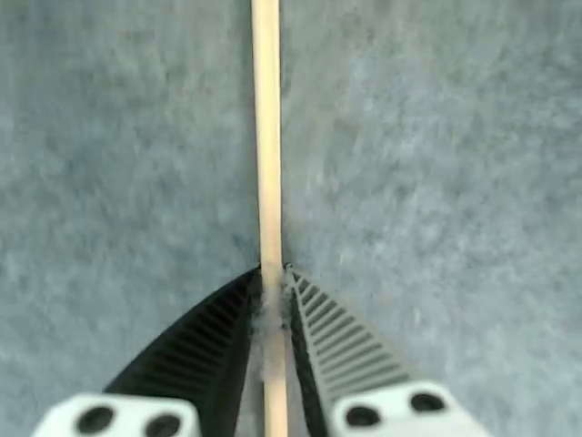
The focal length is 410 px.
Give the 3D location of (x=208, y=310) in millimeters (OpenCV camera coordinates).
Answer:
(-22, 25, 108)

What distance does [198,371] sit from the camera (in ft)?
0.297

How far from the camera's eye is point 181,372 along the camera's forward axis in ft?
0.294

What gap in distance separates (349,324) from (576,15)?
0.362ft

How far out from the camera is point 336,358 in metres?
0.093

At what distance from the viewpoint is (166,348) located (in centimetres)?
9.5

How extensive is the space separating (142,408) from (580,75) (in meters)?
0.145

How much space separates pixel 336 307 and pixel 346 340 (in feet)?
0.041

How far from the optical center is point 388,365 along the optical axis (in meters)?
0.090

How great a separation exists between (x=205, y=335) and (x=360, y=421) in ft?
0.138

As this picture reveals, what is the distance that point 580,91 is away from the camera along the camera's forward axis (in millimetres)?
124

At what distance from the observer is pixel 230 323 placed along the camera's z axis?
107mm

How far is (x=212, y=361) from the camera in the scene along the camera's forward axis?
0.309ft

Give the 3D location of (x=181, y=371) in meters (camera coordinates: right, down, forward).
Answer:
(-0.024, 0.034, 0.090)

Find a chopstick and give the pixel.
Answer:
(265, 137)
